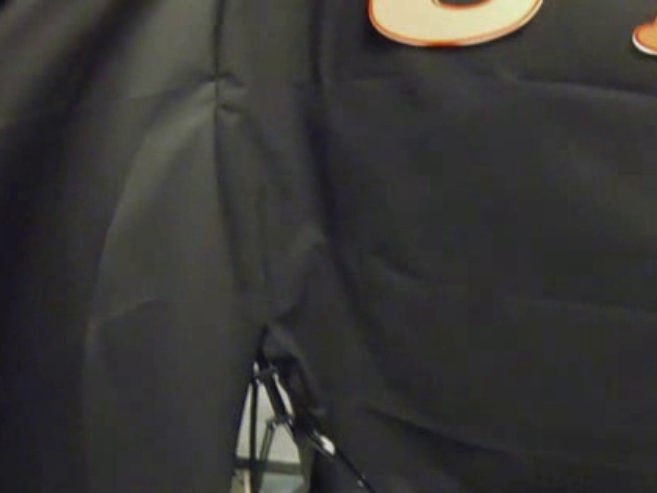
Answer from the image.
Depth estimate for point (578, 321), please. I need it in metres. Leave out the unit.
0.73
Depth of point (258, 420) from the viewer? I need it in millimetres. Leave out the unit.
972
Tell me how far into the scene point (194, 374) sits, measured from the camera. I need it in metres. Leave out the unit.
0.83
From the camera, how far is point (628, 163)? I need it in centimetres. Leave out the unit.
65
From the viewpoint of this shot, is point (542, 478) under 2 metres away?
yes
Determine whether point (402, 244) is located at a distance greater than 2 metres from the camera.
no
